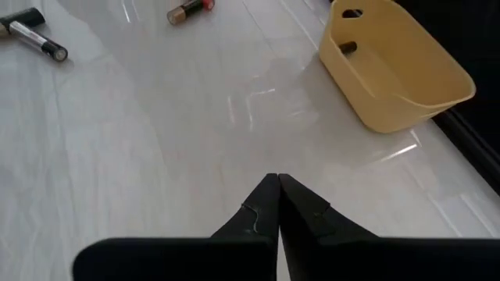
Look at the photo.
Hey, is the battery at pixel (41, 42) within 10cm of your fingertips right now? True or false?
False
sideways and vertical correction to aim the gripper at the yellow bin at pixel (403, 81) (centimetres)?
Right 17.3cm; up 1.6cm
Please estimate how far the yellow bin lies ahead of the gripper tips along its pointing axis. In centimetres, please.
21.9cm
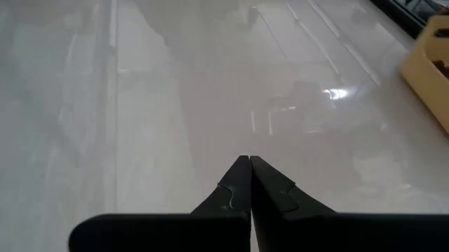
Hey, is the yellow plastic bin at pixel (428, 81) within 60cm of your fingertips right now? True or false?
True
